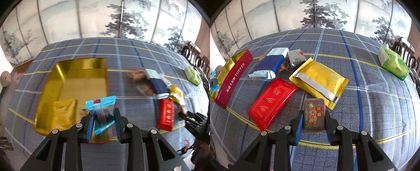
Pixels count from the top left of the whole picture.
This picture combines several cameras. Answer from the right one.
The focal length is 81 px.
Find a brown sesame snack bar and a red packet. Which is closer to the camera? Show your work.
Brown sesame snack bar: at (314, 114), depth ≈ 10.5 cm
Red packet: at (271, 102), depth ≈ 12.6 cm
Compare the depths: 10.5 < 12.6
Closer: brown sesame snack bar
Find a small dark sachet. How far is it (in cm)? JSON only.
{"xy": [296, 59], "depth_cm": 16.4}
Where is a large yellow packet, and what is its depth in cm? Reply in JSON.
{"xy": [319, 81], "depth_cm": 14.0}
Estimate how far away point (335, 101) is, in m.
0.127
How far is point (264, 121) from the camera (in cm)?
10.7
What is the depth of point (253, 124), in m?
0.112
